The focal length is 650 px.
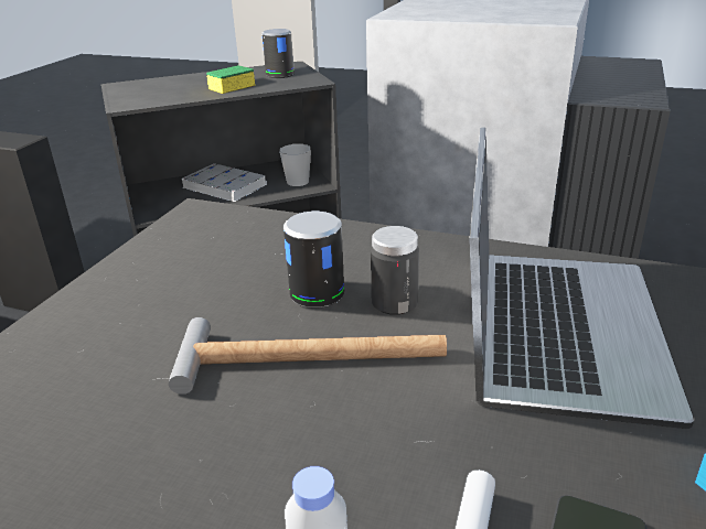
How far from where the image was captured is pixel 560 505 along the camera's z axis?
0.56 metres

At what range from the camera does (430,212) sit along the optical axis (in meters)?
2.09

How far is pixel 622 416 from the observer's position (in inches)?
25.66

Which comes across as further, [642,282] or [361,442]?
[642,282]

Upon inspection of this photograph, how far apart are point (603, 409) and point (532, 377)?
7.9cm

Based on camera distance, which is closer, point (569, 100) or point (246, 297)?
point (246, 297)

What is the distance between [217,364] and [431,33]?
1.36 m

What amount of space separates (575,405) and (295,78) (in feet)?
4.01

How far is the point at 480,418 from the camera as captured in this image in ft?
2.19

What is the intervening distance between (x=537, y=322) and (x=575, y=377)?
0.10m

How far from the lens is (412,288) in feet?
2.68

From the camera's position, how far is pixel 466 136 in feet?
6.33

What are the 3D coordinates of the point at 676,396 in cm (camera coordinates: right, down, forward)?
(33.4, 13.6, 67.1)

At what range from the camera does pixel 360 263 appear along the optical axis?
37.47 inches

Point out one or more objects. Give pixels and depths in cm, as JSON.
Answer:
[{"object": "hammer", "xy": [290, 351], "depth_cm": 74.3}, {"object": "laptop", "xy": [567, 334], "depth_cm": 76.6}, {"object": "jar", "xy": [394, 270], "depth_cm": 79.5}, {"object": "can", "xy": [314, 259], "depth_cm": 81.2}]

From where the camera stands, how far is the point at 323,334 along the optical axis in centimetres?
80.3

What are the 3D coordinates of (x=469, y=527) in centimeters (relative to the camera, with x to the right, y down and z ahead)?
(9.4, 21.3, 52.6)

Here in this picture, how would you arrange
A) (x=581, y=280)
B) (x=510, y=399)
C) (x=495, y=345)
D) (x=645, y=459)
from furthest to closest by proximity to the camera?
(x=581, y=280), (x=495, y=345), (x=510, y=399), (x=645, y=459)
